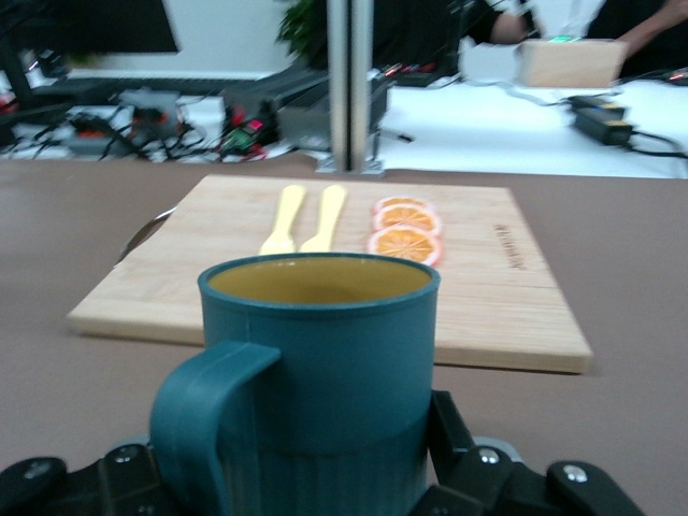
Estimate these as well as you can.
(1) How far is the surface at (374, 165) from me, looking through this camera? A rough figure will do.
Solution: 50 centimeters
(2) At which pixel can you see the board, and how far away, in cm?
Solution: (516, 312), 27 centimeters
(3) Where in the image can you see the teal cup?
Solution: (323, 376)
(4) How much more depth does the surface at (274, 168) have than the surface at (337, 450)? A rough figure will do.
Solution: 41 centimeters
